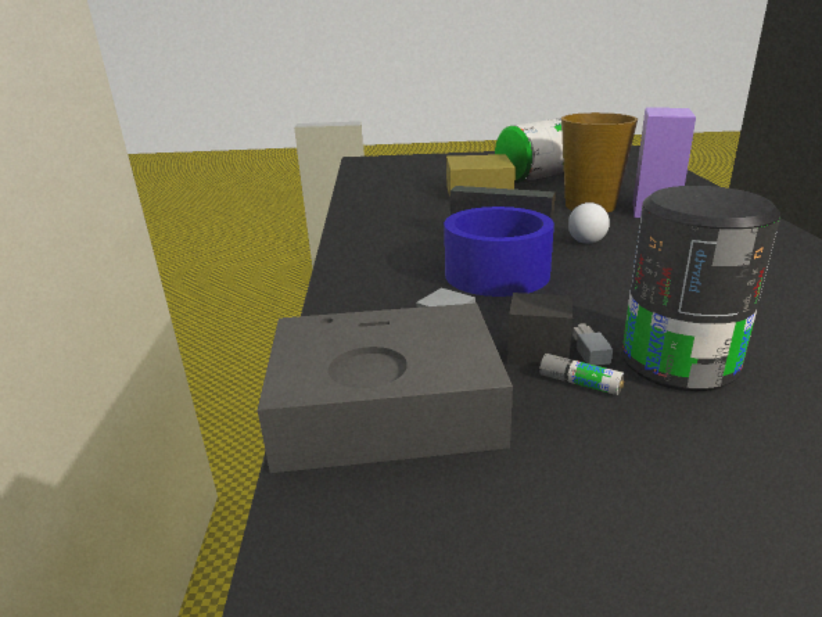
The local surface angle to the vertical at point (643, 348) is 0°.
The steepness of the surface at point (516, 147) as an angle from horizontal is 90°.
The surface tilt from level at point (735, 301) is 90°.
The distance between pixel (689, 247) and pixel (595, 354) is 0.10 meters.
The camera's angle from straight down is 64°.
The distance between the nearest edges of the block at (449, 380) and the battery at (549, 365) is 0.03 meters.
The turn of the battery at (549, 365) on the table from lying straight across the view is 32°.
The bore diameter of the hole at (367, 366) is 0.04 meters.
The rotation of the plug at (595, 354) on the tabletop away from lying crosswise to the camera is 84°.
